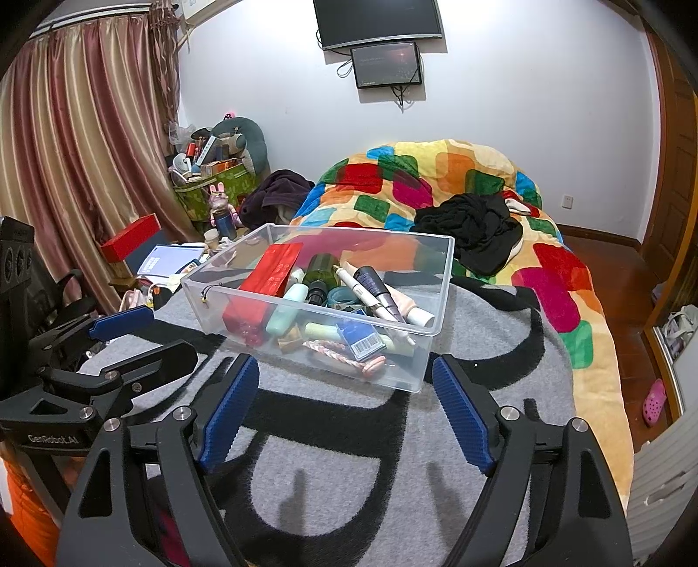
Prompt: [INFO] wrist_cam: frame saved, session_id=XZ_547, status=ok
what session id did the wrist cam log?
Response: XZ_547

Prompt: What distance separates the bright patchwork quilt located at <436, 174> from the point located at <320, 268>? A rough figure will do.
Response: I get 69 centimetres.

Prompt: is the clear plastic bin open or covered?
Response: open, no lid on

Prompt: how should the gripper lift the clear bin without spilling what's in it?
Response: Grip it securely by the rim or walls, keep it level and lift slowly so the loose items don't tip out.

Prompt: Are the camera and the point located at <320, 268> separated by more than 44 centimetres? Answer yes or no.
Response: No.

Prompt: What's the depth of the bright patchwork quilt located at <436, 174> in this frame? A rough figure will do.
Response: It's about 80 centimetres away.

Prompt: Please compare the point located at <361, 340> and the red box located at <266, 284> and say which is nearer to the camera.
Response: The point located at <361, 340>.

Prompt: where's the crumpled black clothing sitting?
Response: It's lying on top of the colorful patchwork bedding.

